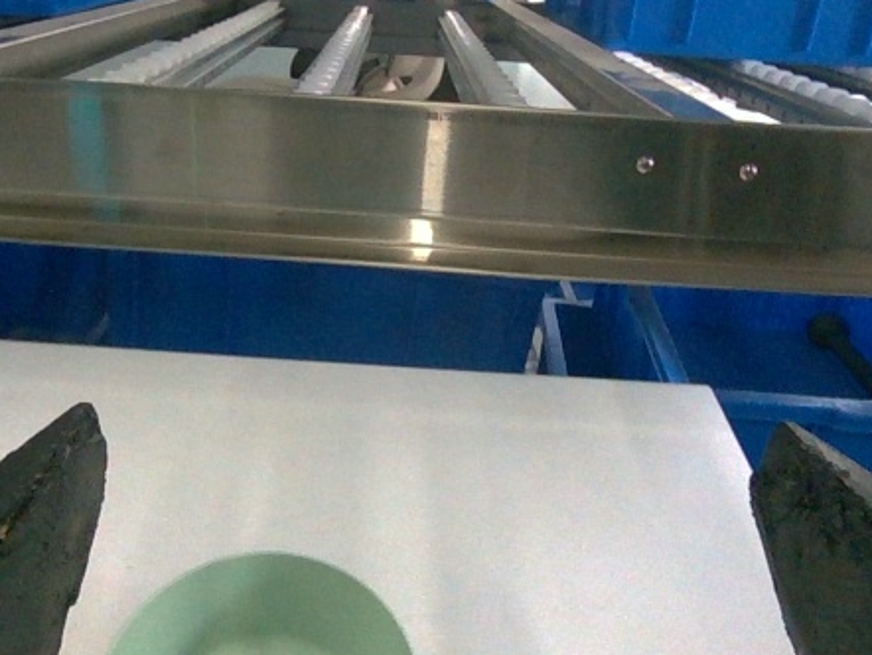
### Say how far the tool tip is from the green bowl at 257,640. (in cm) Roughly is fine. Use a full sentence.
The gap from the gripper tips to the green bowl at 257,640 is around 30 cm.

